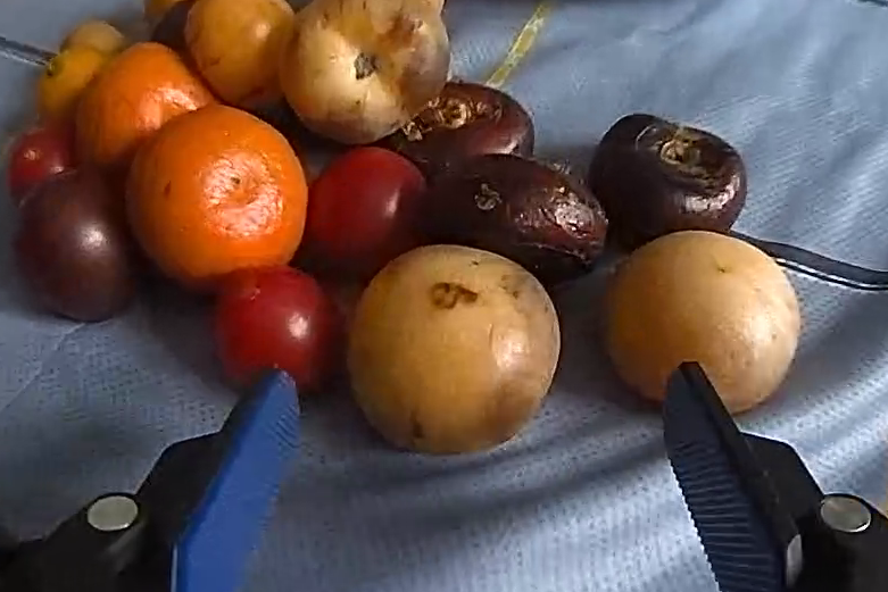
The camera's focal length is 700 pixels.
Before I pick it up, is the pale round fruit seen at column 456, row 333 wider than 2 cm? Yes
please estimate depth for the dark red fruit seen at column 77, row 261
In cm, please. 14.9 cm
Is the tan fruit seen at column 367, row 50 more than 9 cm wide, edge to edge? No
